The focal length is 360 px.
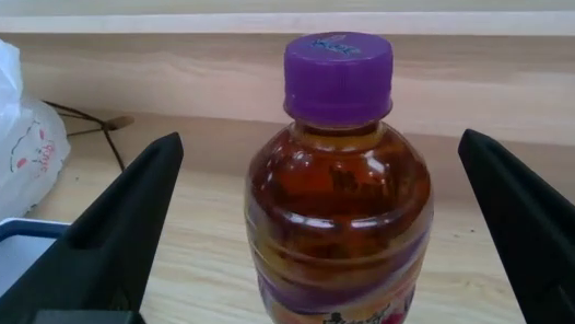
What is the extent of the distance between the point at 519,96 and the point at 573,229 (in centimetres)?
37.8

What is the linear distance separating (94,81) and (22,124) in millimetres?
234

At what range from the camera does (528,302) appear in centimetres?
8.6

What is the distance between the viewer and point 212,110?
487mm

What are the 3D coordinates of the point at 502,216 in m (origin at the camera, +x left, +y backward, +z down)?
(-0.059, -0.098, 0.015)

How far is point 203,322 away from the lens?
25.3 cm

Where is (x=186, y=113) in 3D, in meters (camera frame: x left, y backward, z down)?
(0.144, -0.513, -0.069)

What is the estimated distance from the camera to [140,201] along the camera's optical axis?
0.088m

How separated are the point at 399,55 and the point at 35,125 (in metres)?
0.392

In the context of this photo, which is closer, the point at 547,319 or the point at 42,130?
the point at 547,319

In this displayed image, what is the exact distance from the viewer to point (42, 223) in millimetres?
270

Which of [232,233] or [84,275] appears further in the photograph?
[232,233]

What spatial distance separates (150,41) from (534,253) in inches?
18.71

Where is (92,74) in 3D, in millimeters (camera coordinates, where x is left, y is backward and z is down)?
(295, -546, -131)

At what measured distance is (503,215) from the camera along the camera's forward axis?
97 mm

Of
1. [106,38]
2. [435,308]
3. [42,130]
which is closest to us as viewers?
[435,308]

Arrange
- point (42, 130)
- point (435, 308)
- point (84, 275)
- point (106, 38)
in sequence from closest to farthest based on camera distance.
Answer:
point (84, 275)
point (435, 308)
point (42, 130)
point (106, 38)

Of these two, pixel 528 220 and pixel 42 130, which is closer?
pixel 528 220

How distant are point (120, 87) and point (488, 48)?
0.490 metres

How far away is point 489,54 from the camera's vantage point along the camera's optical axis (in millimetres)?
375

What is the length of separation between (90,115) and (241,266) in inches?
16.53

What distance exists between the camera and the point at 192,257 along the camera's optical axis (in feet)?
0.984

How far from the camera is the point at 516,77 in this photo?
1.248 feet
